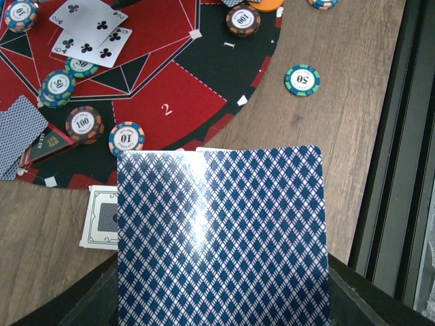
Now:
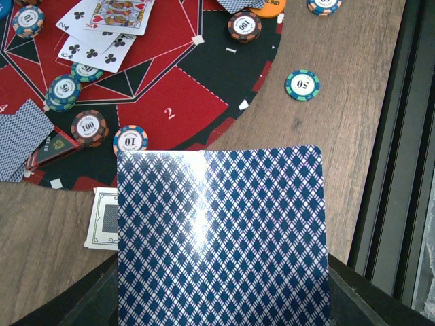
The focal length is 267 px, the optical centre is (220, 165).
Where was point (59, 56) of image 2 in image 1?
[53, 50]
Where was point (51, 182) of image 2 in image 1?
[46, 180]
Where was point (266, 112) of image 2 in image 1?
[265, 108]
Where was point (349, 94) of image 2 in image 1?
[349, 89]
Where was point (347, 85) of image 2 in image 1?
[348, 81]
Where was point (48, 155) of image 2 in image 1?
[42, 153]
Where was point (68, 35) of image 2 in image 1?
[62, 29]
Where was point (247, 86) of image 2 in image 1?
[245, 81]
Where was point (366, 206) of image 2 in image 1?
[367, 204]
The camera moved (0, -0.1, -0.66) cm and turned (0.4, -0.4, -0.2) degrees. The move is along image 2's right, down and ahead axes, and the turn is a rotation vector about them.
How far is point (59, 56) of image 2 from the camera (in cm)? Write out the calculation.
Same point in image 1: (53, 50)
Lens distortion: small
Without the rotation = (53, 50) rotated by (-0.4, 0.4, 0.2) degrees = (56, 52)
Parallax in y = 52 − 56 = -4 px, too small to triangulate
Depth ≈ 33.8 cm
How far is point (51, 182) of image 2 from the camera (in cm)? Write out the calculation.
Same point in image 1: (46, 180)
Lens distortion: small
Without the rotation = (46, 180) rotated by (-0.4, 0.4, 0.2) degrees = (49, 181)
Parallax in x = 49 − 51 = -2 px, too small to triangulate
Depth ≈ 31.2 cm
